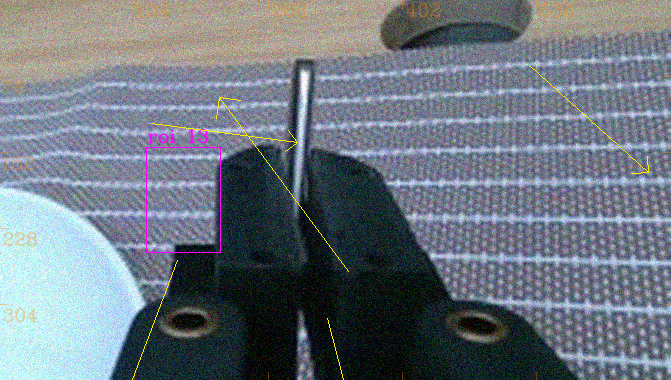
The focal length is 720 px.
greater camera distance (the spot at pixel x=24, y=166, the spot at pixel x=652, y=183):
spot at pixel x=24, y=166
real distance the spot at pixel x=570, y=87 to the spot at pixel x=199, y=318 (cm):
17.1
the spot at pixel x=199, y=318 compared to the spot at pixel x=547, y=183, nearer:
spot at pixel x=199, y=318
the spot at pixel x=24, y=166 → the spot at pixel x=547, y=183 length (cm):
17.2
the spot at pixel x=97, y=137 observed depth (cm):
24.8
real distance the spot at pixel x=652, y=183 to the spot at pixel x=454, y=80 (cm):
6.7
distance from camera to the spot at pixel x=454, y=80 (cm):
22.9
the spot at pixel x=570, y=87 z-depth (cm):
21.6
